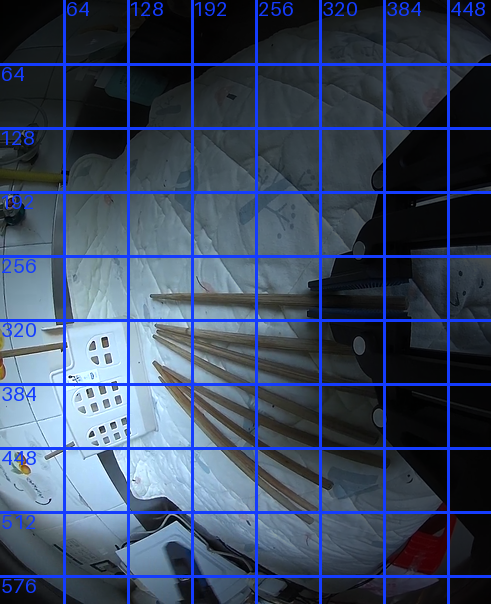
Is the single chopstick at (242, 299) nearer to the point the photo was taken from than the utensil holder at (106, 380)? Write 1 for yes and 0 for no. 1
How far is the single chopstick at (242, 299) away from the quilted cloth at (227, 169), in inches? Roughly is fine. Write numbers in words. Four inches
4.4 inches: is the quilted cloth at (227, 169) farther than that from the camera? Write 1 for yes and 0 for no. 1
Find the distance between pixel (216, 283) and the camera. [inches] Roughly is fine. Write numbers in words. Seven inches
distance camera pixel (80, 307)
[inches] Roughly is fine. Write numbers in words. Thirteen inches
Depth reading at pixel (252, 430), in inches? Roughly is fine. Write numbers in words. Seven inches
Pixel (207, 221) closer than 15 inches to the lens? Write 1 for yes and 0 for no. 1
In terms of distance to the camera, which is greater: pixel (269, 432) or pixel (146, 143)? Pixel (146, 143)
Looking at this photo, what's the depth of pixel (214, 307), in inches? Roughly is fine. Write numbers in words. Seven inches
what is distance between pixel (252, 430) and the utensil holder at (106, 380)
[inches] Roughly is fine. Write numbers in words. Eight inches
